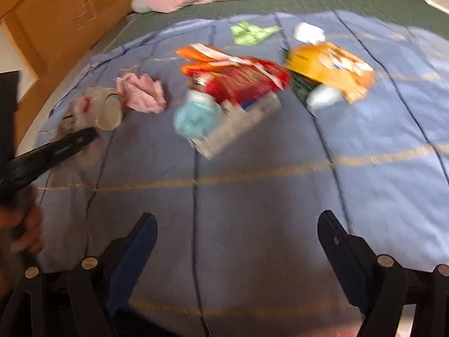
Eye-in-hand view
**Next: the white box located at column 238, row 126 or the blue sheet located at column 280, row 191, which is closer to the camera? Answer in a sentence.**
Of the white box located at column 238, row 126 and the blue sheet located at column 280, row 191, the one in front from the camera's view is the blue sheet.

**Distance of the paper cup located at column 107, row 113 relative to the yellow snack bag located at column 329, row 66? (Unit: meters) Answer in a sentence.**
The 3D distance between the yellow snack bag located at column 329, row 66 and the paper cup located at column 107, row 113 comes to 0.364 m.

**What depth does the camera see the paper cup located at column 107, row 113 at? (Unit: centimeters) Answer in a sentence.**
Seen from the camera, the paper cup located at column 107, row 113 lies at a depth of 36.2 cm.

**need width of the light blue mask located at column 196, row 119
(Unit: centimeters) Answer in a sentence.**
Edge to edge, the light blue mask located at column 196, row 119 spans 5.7 cm.

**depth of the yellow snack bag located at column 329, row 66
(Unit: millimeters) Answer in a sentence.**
The estimated depth of the yellow snack bag located at column 329, row 66 from the camera is 272 mm.

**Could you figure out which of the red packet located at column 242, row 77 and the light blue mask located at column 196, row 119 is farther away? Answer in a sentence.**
Of the red packet located at column 242, row 77 and the light blue mask located at column 196, row 119, the more remote from the camera is the red packet.

